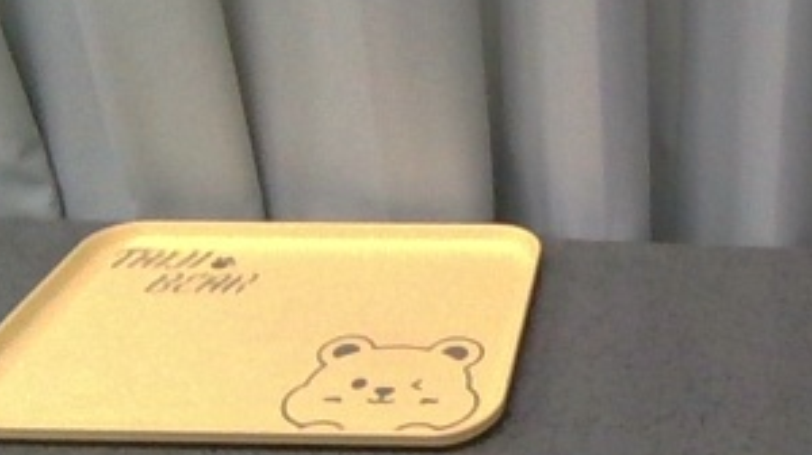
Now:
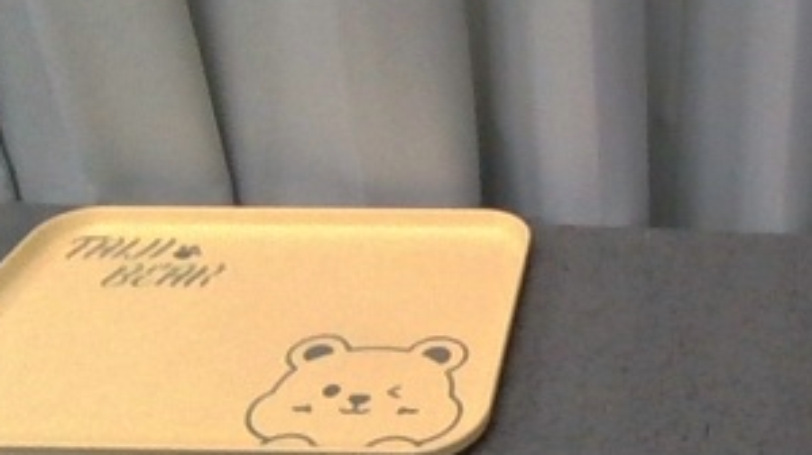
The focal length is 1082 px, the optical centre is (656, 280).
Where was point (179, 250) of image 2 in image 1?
[216, 261]
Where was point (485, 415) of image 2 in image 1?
[500, 405]
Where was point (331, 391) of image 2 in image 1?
[359, 384]
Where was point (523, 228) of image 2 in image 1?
[533, 241]
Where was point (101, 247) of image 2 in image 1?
[143, 258]
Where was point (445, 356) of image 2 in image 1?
[462, 353]
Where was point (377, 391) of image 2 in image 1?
[401, 384]
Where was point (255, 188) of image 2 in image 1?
[285, 204]
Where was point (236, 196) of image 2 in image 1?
[268, 212]
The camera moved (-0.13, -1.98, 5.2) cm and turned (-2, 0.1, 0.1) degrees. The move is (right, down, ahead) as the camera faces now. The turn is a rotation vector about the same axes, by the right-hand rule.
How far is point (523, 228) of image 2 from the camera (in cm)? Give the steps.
Same point in image 1: (533, 241)
Lens distortion: small
Without the rotation = (533, 241) rotated by (2, -0.1, -0.1) degrees = (531, 203)
Parallax in y = 203 - 228 = -25 px
Pixels from centre = 203 - 280 = -77 px
Depth = (focal length × move down - pixels from centre × move ahead) / parallax = (1082 × (-1.98) - (-77) × 5.2) / (-25) = (-2142.36 - (-400.4)) / (-25) = -1741.96 / (-25) = 69.7 cm
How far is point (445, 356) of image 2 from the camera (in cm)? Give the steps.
Same point in image 1: (462, 353)
Lens distortion: small
Without the rotation = (462, 353) rotated by (2, -0.1, -0.1) degrees = (460, 315)
Parallax in y = 315 - 356 = -41 px
Pixels from centre = 315 - 280 = 35 px
Depth = (focal length × move down - pixels from centre × move ahead) / parallax = (1082 × (-1.98) - 35 × 5.2) / (-41) = (-2142.36 - 182) / (-41) = -2324.36 / (-41) = 56.7 cm
